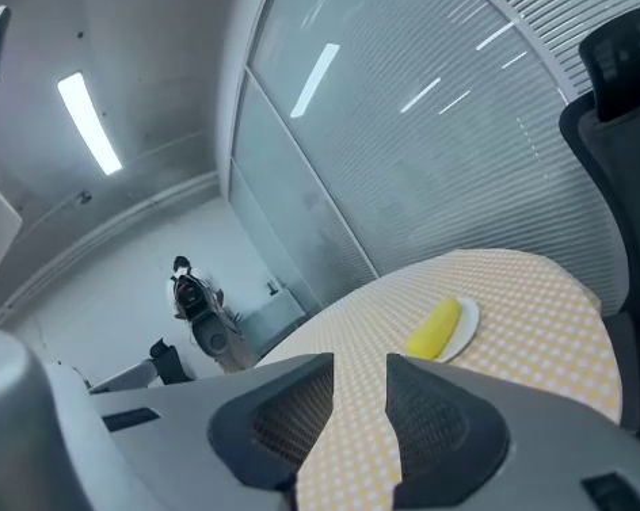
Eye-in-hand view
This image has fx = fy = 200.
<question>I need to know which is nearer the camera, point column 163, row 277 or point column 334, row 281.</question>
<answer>point column 334, row 281</answer>
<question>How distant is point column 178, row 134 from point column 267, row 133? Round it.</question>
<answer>213cm</answer>
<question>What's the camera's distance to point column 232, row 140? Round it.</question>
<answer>188cm</answer>
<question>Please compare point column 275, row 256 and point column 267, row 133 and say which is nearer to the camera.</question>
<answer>point column 267, row 133</answer>
